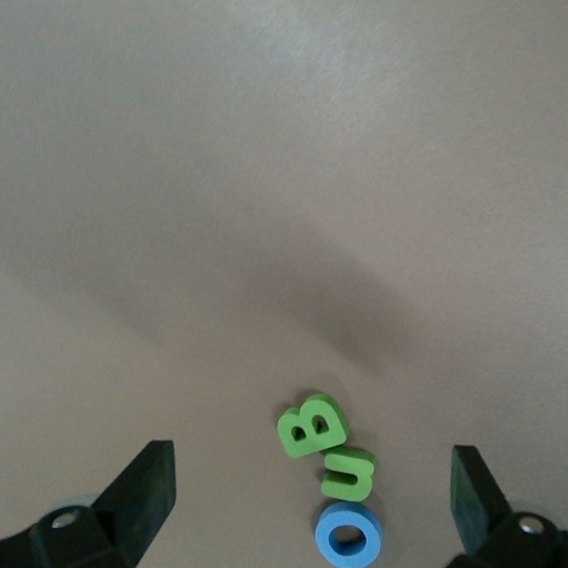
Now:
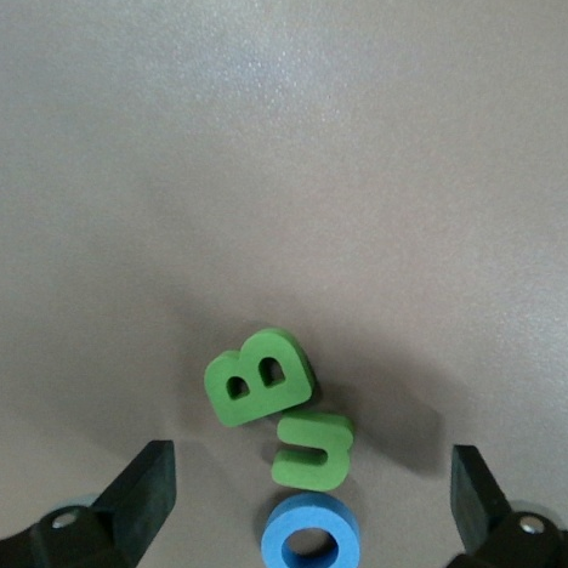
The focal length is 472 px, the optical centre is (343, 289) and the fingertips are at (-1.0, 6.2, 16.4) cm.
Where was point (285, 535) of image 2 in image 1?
[331, 529]
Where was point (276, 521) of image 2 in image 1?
[324, 519]
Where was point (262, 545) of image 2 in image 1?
[316, 534]
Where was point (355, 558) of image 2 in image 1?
[377, 547]
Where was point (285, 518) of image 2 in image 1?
[330, 518]
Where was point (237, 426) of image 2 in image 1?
[299, 457]
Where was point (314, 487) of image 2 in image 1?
[349, 498]
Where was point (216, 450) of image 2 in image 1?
[285, 472]
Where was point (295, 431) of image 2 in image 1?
[335, 462]
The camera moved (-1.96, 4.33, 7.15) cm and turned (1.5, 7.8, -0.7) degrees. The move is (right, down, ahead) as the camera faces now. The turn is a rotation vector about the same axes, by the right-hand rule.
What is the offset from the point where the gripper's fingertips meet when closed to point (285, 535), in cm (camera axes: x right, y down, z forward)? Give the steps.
Match in image 1: (331, 529)
Lens distortion: small
Corrected for the turn = (331, 529) rotated by (-1.5, -7.8, 0.7) degrees = (262, 548)
Disparity in x = 262 − 285 = -23 px
Pixels from centre = 262 − 343 = -81 px
Depth = (focal length × move right − pixels from centre × move ahead) ÷ disparity = (472 × (-1.96) − (-81) × 7.15) ÷ (-23) = (-925.12 − (-579.15)) ÷ (-23) = -345.97 ÷ (-23) = 15.0 cm
Right of the camera = (x − centre x) × depth ÷ focal length = (285 − 343) × 15.0 ÷ 472 = -1.8 cm
Down from the camera = (y − centre y) × depth ÷ focal length = (535 − 289) × 15.0 ÷ 472 = 7.8 cm
Offset = (right, down, depth) − fingertips = (-1.8, 7.8, 15.0) − (-1.0, 6.2, 16.4) = (-0.8, 1.6, -1.4) cm
Between the fingers? maybe
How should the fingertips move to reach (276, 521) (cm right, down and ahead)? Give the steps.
Match in image 1: (324, 519)
Lens distortion: small
Corrected for the turn = (324, 519) rotated by (-1.5, -7.8, 0.7) degrees = (255, 538)
Disparity in x = 255 − 276 = -21 px
Pixels from centre = 255 − 343 = -88 px
Depth = (focal length × move right − pixels from centre × move ahead) ÷ disparity = (472 × (-1.96) − (-88) × 7.15) ÷ (-21) = (-925.12 − (-629.2)) ÷ (-21) = -295.92 ÷ (-21) = 14.1 cm
Right of the camera = (x − centre x) × depth ÷ focal length = (276 − 343) × 14.1 ÷ 472 = -2.0 cm
Down from the camera = (y − centre y) × depth ÷ focal length = (521 − 289) × 14.1 ÷ 472 = 6.9 cm
Offset = (right, down, depth) − fingertips = (-2.0, 6.9, 14.1) − (-1.0, 6.2, 16.4) = (-1.0, 0.7, -2.3) cm
Between the fingers? yes
